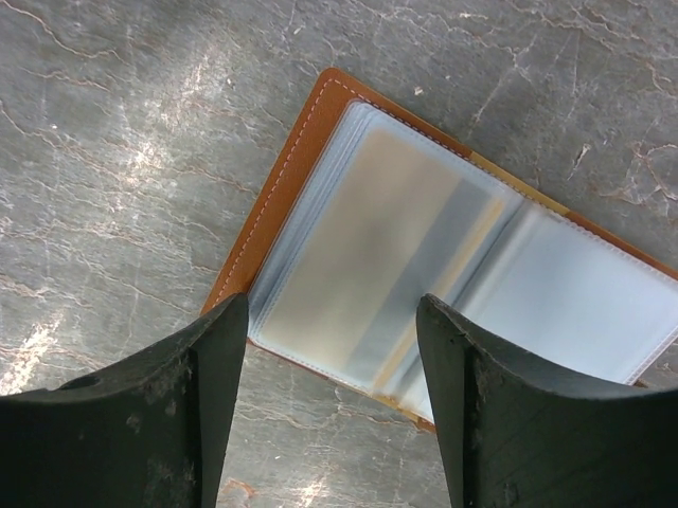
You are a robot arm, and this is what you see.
The arm's lateral step to align the jaws with the card holder at (x=377, y=214) is 1.7 centimeters right.
Looking down the gripper's axis, the fingertips are behind the card holder at (x=377, y=214) by 2.4 centimeters.
